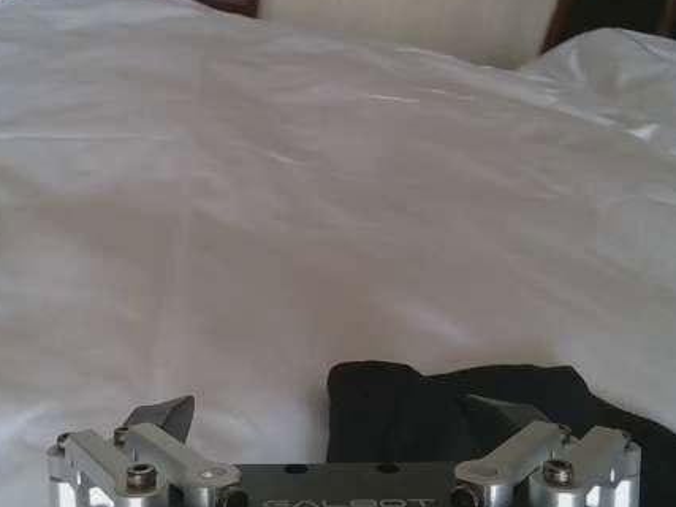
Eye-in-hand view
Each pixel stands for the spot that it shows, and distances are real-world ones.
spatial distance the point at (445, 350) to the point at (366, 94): 503 millimeters
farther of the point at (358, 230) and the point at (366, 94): the point at (366, 94)
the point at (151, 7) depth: 998 millimeters
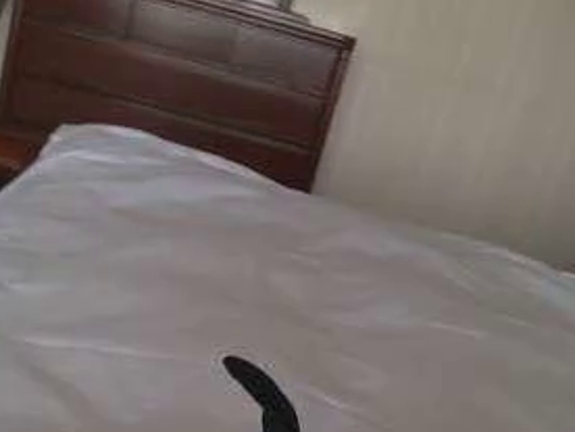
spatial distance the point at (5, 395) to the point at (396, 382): 351 millimeters
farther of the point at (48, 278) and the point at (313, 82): the point at (313, 82)
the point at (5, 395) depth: 539 millimeters
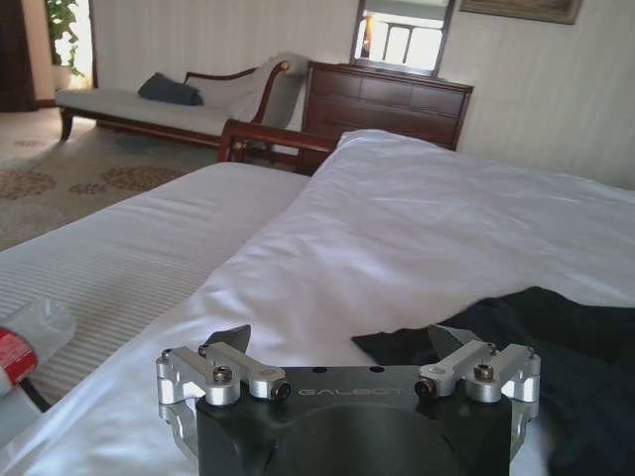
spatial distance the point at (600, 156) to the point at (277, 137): 2816 millimeters
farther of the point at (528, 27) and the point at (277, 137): the point at (528, 27)
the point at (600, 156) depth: 3027 millimeters
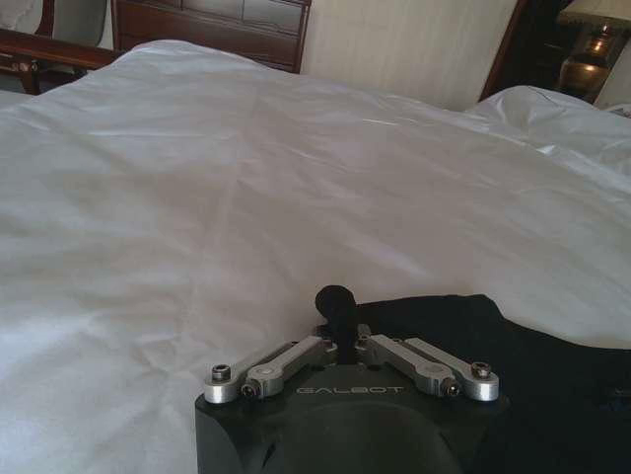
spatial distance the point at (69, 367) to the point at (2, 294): 63 millimeters
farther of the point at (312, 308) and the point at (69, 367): the point at (312, 308)
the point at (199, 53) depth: 1001 millimeters
